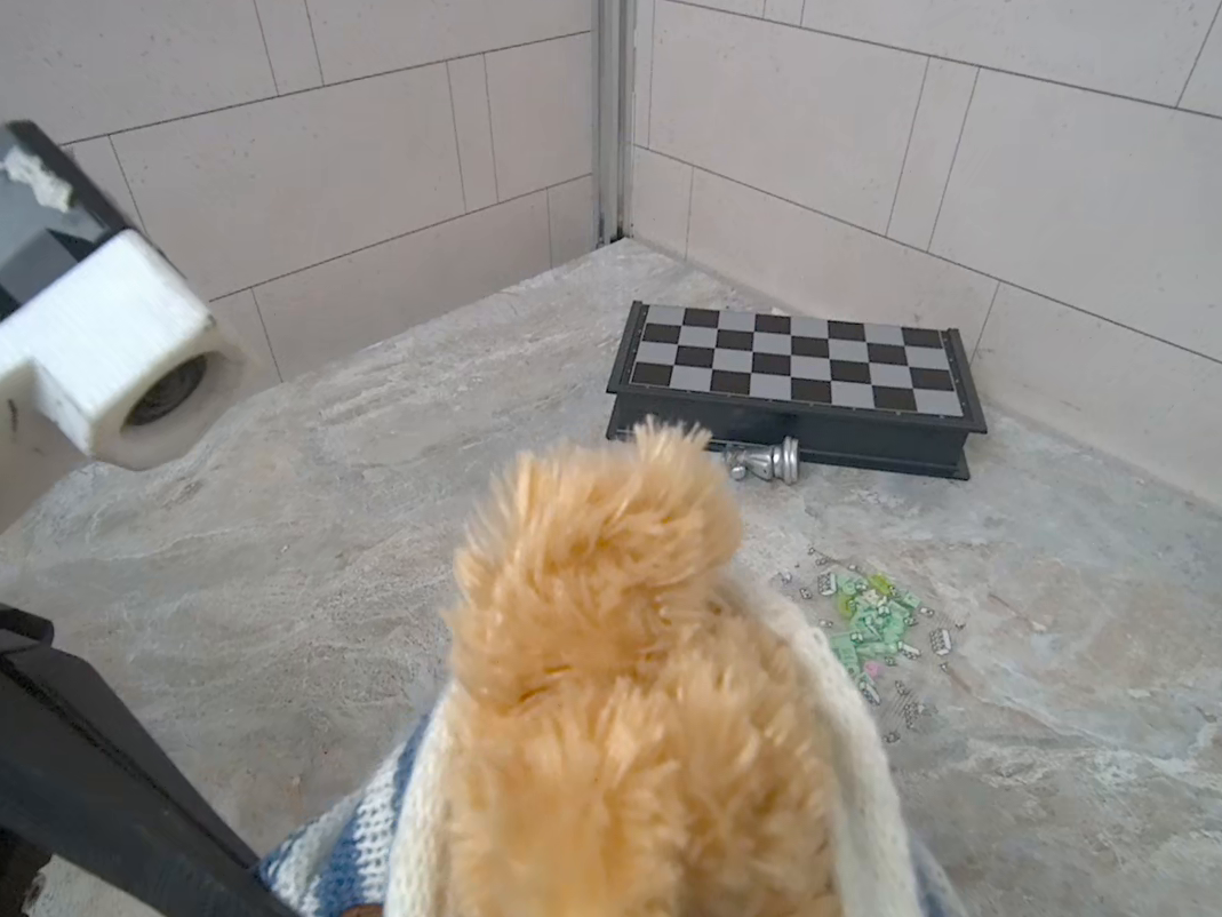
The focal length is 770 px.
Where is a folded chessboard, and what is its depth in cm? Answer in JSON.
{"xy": [797, 380], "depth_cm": 53.3}
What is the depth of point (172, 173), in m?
0.556
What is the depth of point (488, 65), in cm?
67.5
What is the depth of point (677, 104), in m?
0.719
